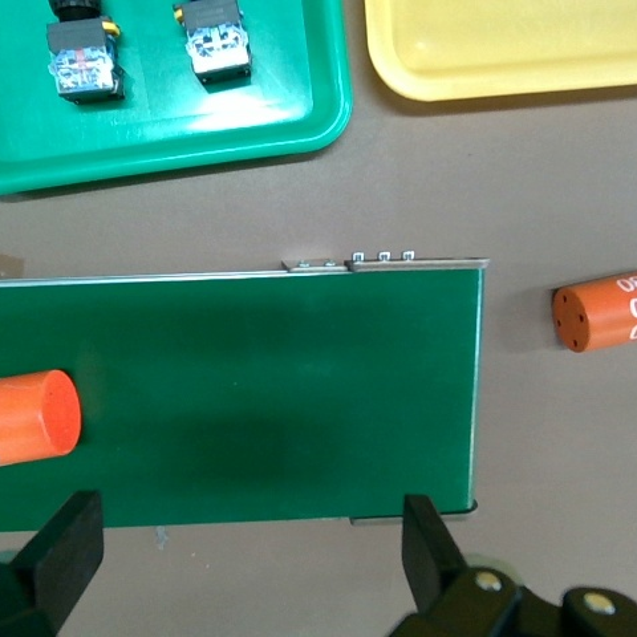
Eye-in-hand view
(1) Cropping away the half of the image with the cylinder at pixel (17, 418), which half would be kept, left or right?
(a) right
(b) left
Solution: (a)
(2) For the slowest grab of the cylinder at pixel (17, 418), should the gripper parked at the right or left edge of the picture be used?
(a) left
(b) right
Solution: (b)
(3) To set a sponge in the opposite half of the image from the part of the yellow tray at pixel (437, 49), should the robot put it in the left or right half?
(a) left
(b) right
Solution: (a)
